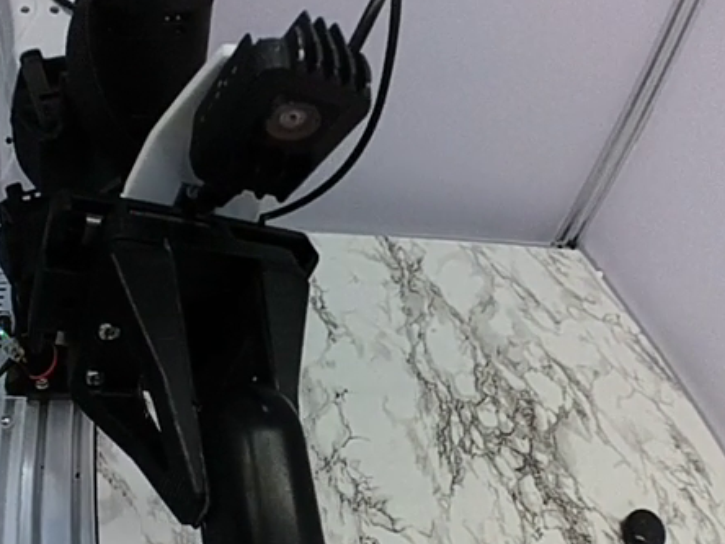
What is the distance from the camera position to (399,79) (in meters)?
0.673

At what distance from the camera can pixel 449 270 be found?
71.8 centimetres

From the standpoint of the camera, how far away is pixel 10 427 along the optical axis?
377mm

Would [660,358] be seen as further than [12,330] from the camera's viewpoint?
Yes

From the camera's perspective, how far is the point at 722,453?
0.593m

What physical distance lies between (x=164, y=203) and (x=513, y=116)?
67.5 centimetres

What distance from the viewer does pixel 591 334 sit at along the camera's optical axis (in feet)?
2.318

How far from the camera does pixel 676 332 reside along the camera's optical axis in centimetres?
72.6

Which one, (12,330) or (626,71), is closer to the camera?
(12,330)

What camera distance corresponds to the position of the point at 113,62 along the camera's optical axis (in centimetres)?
19.9

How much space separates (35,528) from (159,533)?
9.4cm

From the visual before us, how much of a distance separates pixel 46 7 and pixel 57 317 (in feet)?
0.717

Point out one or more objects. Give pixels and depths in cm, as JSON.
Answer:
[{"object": "disc", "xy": [644, 535], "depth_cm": 44.6}]

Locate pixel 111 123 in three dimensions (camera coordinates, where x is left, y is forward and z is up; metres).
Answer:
(0.104, 0.215, 0.064)

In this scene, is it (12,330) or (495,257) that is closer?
(12,330)

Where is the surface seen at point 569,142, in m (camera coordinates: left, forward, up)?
(-0.321, 0.823, 0.202)

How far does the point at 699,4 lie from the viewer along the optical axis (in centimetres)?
67.5

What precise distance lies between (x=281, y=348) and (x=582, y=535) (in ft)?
1.393
